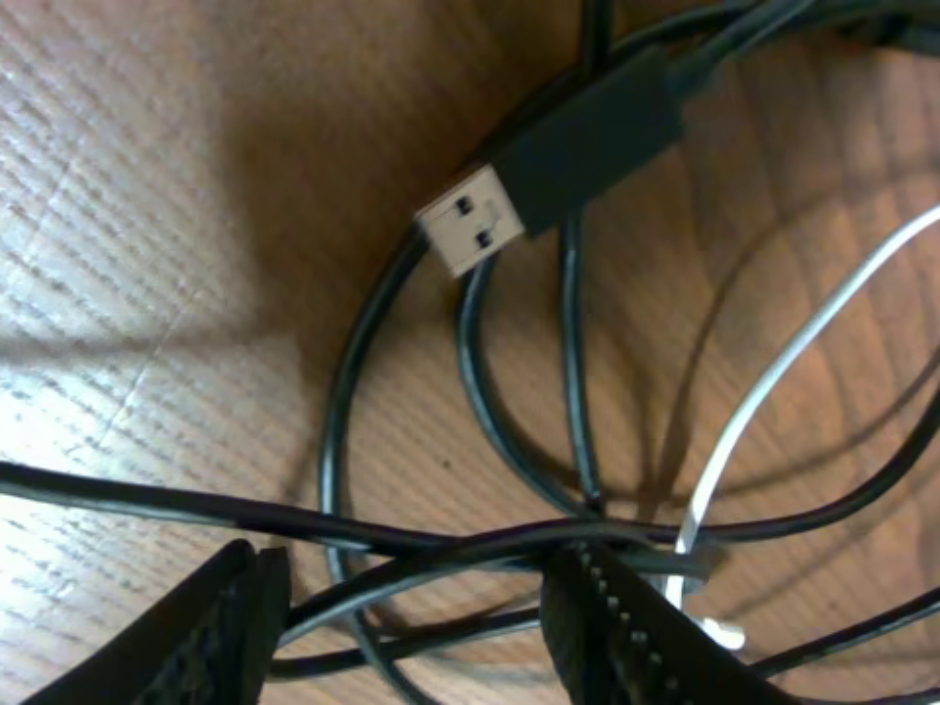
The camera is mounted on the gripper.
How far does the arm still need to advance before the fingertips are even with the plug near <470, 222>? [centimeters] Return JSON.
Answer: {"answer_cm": 2.5}
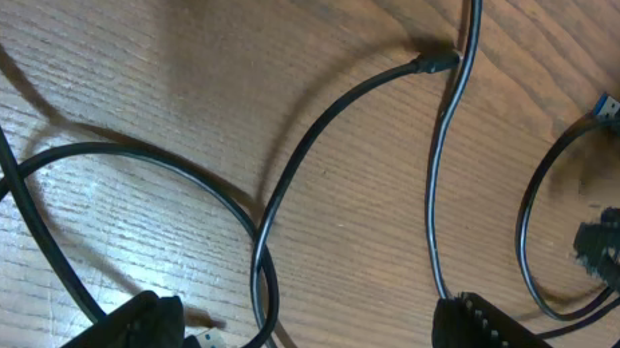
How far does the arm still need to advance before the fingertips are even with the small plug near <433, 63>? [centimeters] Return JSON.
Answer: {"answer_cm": 12.8}
